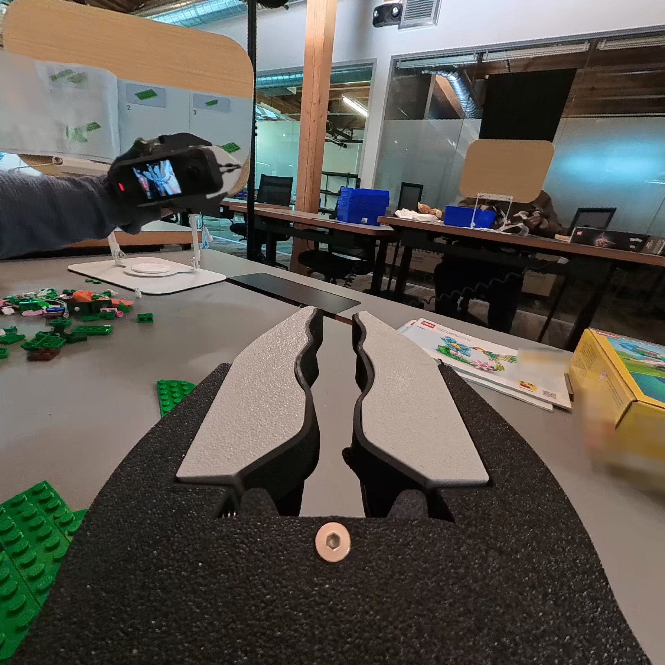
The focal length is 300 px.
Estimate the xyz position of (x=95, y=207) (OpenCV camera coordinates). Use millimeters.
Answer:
(-259, -136, 334)

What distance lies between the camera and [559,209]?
294.7 cm

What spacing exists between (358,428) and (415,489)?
0.018 metres

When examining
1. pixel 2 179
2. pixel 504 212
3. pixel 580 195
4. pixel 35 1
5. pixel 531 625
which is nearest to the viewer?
pixel 531 625

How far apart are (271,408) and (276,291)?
1.613ft

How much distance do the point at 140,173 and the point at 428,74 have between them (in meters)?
4.162

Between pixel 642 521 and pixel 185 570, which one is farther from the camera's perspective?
pixel 642 521

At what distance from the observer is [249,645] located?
0.127 ft

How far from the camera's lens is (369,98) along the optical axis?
357.0 cm

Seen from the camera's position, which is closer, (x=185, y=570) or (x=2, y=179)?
(x=185, y=570)

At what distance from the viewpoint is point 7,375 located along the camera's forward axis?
250mm

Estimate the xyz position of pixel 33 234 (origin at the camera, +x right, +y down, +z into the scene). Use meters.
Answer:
(-0.302, -0.098, 0.309)

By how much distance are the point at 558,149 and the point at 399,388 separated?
3.918 meters

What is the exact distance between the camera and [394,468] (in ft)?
0.212

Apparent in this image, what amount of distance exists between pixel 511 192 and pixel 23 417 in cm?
167.1

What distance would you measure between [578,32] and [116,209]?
401.5cm

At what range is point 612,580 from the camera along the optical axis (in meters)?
0.154

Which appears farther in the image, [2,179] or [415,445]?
[2,179]

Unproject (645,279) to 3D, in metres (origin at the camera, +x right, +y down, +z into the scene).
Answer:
(2.970, -0.493, 2.790)

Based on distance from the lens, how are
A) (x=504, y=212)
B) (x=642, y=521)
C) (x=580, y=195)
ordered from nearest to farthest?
(x=642, y=521), (x=504, y=212), (x=580, y=195)

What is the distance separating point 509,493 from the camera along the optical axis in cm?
5.9

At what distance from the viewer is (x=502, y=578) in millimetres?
44

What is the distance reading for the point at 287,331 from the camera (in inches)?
4.28
